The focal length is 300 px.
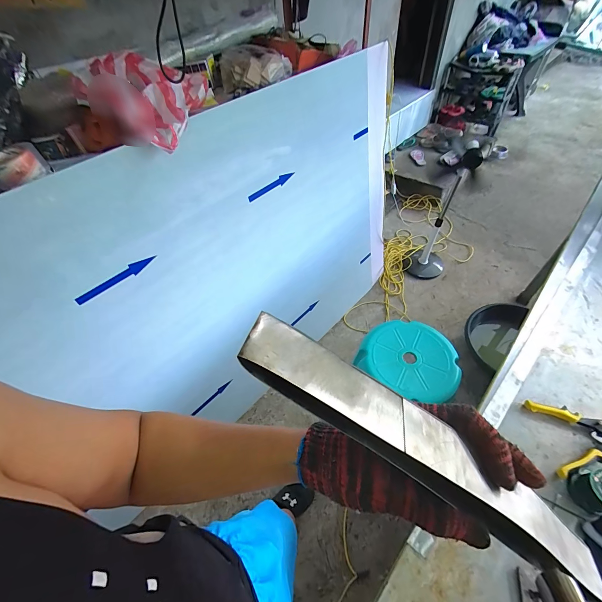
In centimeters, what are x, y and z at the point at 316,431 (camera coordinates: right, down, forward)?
(1.3, 11.0, 25.6)

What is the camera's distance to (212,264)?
106.2 centimetres

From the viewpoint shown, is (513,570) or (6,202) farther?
(6,202)

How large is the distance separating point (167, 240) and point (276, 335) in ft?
2.693

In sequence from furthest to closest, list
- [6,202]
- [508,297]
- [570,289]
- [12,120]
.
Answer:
[508,297] → [570,289] → [12,120] → [6,202]

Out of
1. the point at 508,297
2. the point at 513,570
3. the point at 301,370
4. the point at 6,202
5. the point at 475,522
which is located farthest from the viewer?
the point at 508,297

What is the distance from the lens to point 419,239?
2.187 meters

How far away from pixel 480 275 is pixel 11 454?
226.2cm

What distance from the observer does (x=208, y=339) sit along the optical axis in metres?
1.090

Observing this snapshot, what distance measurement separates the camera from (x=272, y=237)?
1195 mm

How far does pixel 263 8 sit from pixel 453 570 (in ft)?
5.793

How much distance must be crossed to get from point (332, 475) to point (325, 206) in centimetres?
124.2

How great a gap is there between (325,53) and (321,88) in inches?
11.75

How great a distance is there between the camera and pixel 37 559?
166mm

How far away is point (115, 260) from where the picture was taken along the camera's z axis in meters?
0.790

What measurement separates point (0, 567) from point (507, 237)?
8.809ft

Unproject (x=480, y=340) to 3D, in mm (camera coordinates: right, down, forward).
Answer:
(1378, 302, 2322)

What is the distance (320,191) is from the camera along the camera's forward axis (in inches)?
50.55

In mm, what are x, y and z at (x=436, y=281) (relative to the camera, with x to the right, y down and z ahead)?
(906, -129, 2020)

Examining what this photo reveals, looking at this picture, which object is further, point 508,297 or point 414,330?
point 508,297

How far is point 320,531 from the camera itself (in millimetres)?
1199

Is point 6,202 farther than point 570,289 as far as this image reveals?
No

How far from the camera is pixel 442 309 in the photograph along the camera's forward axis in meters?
1.854
